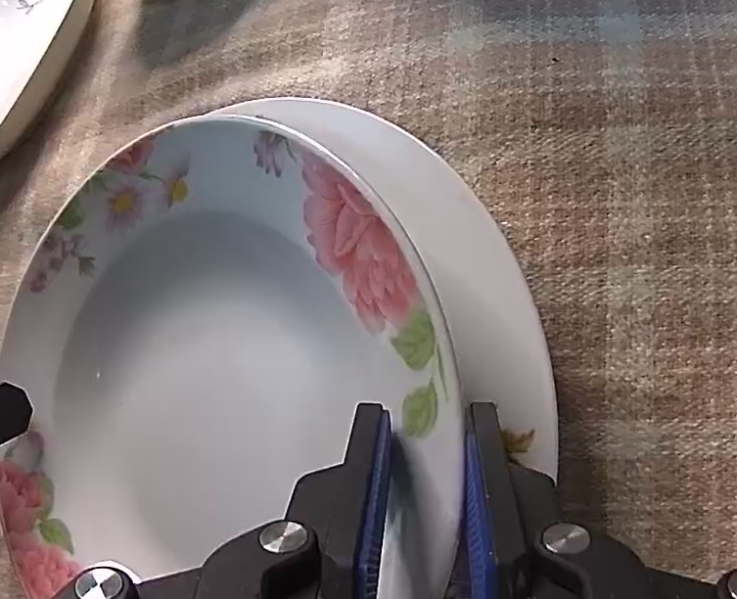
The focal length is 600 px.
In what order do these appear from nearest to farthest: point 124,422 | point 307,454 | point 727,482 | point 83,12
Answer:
point 727,482
point 307,454
point 124,422
point 83,12

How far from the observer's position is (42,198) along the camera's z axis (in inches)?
10.94

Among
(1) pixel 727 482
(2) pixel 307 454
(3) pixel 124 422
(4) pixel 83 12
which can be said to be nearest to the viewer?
(1) pixel 727 482

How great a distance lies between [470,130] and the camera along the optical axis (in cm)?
17.0

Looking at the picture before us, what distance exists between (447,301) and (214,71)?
0.157 m

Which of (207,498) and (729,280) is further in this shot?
(207,498)

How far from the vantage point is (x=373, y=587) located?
0.082m

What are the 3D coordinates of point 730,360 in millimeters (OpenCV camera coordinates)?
(87, 16, 127)

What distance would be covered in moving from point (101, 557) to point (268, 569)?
0.464 feet

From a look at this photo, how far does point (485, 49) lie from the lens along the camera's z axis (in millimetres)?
173

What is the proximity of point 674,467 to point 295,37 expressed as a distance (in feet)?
0.631

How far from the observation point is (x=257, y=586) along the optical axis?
7.1 centimetres

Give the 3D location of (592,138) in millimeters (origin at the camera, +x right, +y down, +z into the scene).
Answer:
(61, -44, 153)

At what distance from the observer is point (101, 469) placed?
0.193 metres

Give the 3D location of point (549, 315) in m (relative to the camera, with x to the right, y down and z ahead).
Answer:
(0.046, 0.004, 0.150)

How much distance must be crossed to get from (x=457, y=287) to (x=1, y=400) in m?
0.158

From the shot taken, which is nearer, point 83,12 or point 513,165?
point 513,165

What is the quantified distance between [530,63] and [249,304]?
0.110 metres

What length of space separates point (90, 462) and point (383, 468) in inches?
5.48

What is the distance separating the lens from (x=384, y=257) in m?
0.130

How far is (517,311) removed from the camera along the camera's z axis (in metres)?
0.129

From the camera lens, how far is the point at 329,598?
0.243 ft

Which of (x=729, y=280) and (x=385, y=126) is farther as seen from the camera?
(x=385, y=126)
